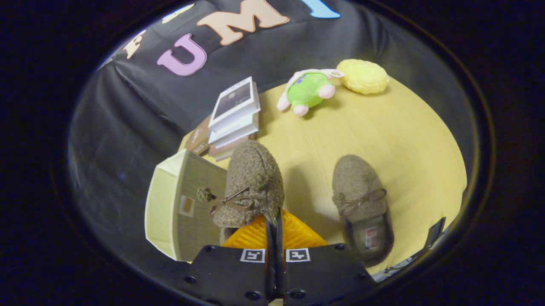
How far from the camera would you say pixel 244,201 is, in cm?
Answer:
Approximately 12.4 centimeters.
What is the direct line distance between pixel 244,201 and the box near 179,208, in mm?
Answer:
About 145 millimeters, straight-line.
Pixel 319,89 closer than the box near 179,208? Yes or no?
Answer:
no
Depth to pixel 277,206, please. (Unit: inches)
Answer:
About 5.2 inches from the camera.
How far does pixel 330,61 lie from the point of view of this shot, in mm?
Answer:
It's 516 millimeters away.
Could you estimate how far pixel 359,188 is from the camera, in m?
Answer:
0.169 meters, roughly.
